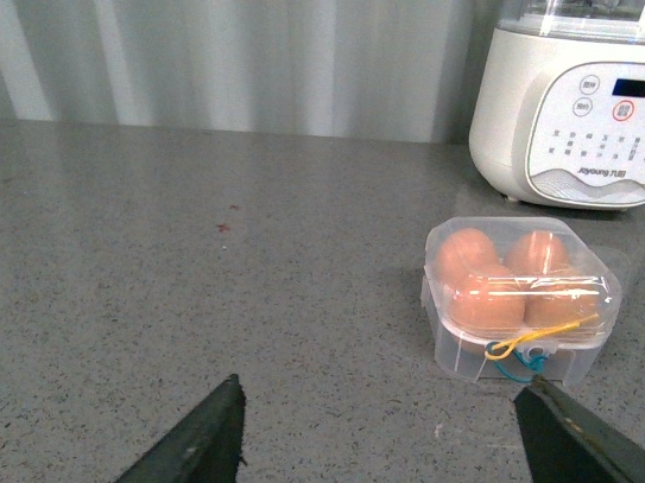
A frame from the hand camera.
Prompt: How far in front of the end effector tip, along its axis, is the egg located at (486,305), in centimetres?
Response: around 14.2 centimetres

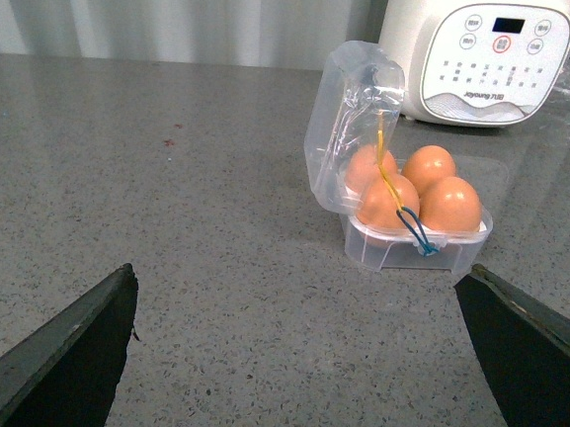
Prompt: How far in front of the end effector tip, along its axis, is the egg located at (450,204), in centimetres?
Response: around 14.5 centimetres

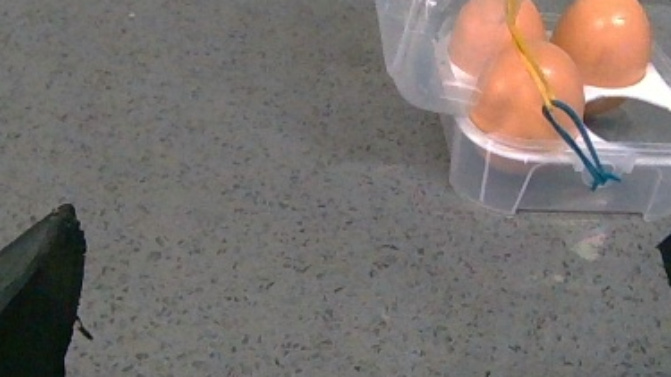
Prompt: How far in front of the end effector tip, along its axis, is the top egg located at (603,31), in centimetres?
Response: around 18.9 centimetres

